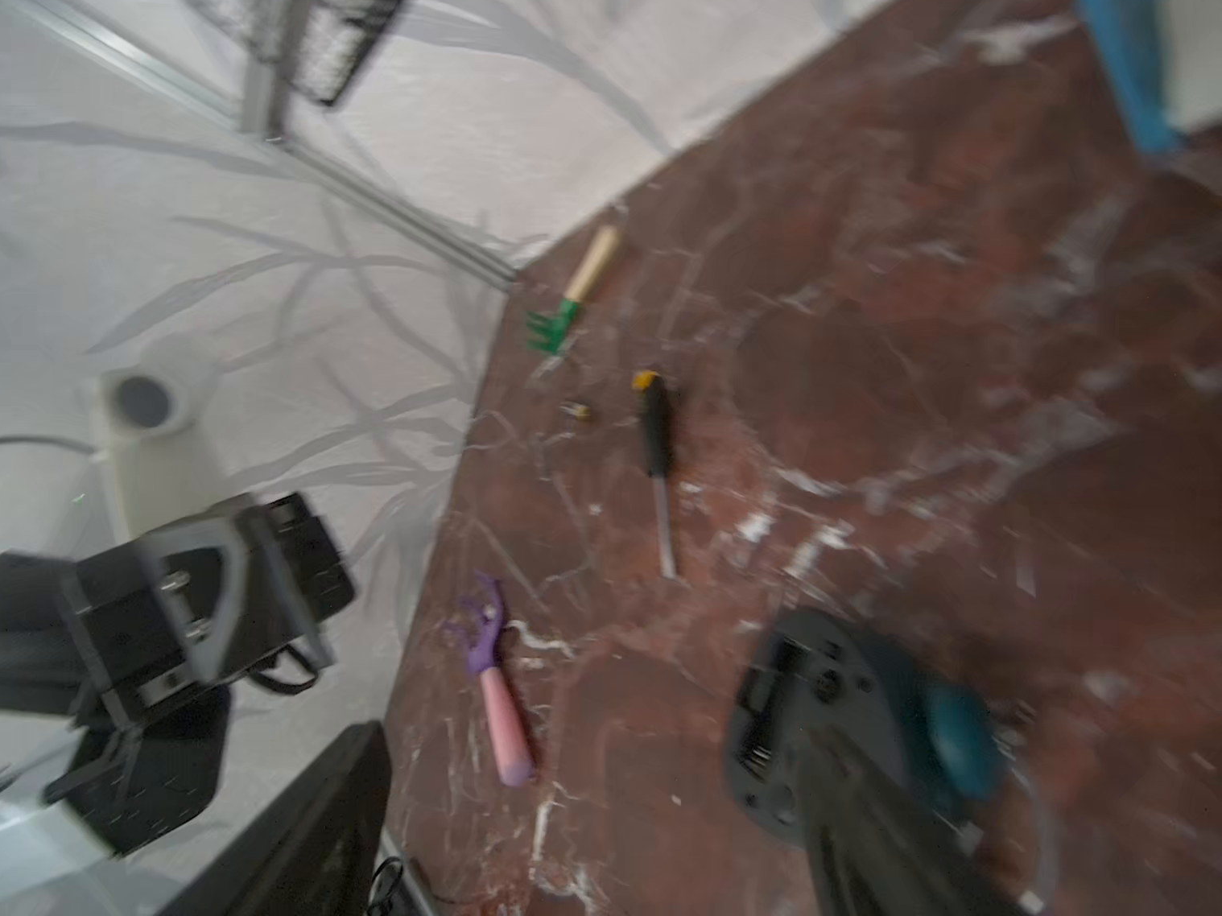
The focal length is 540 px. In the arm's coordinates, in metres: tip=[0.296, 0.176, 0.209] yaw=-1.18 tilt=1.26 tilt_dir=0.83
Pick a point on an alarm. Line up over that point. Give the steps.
Alarm: pixel (835, 696)
Going straight down, the gripper lands at: (1002, 783)
Error right in the picture ≈ -0.041 m
Error up in the picture ≈ 0.029 m
Picture right, in the arm's axes = (cos(yaw), sin(yaw)) = (cos(-1.18), sin(-1.18)) = (0.381, -0.925)
Picture up, in the arm's axes = (-sin(yaw), cos(yaw)) = (0.925, 0.381)
Move = error right × picture right + error up × picture up = -0.041 × (0.381, -0.925) + 0.029 × (0.925, 0.381) = (0.011, 0.049) m
Target = tip + move = (0.296, 0.176) + (0.011, 0.049) = (0.307, 0.225) m
Length of the move = √(0.011² + 0.049²) = 0.050 m
Lined up before moving (within 0.02 m)? 0.050 ≥ 0.02, so no
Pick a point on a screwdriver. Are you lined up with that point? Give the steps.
Screwdriver: pixel (654, 443)
Going straight down, the gripper lands at: (1002, 783)
Error right in the picture ≈ -0.165 m
Error up in the picture ≈ 0.215 m
Picture right, in the arm's axes = (cos(yaw), sin(yaw)) = (cos(-1.18), sin(-1.18)) = (0.381, -0.925)
Picture up, in the arm's axes = (-sin(yaw), cos(yaw)) = (0.925, 0.381)
Move = error right × picture right + error up × picture up = -0.165 × (0.381, -0.925) + 0.215 × (0.925, 0.381) = (0.136, 0.235) m
Target = tip + move = (0.296, 0.176) + (0.136, 0.235) = (0.432, 0.411) m
Length of the move = √(0.136² + 0.235²) = 0.272 m
Lined up (within 0.02 m)? 0.272 ≥ 0.02, so no
